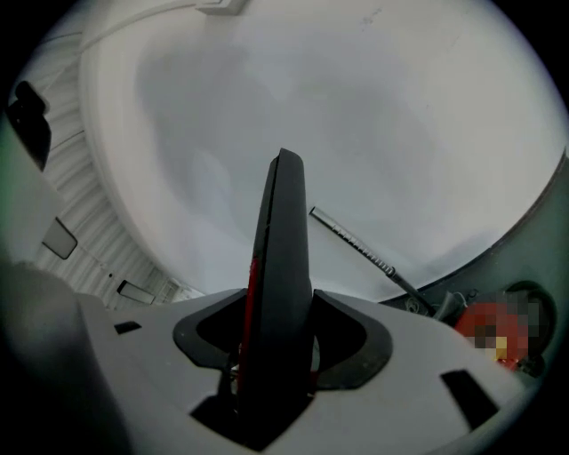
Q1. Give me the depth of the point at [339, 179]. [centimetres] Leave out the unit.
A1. 29.3

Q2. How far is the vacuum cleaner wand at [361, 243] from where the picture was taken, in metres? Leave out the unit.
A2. 0.410

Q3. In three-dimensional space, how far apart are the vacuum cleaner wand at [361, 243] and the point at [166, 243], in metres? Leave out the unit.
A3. 1.297

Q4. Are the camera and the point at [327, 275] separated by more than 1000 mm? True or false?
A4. false

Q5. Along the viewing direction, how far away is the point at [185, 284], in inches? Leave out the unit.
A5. 79.6

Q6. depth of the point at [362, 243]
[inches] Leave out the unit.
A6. 16.1

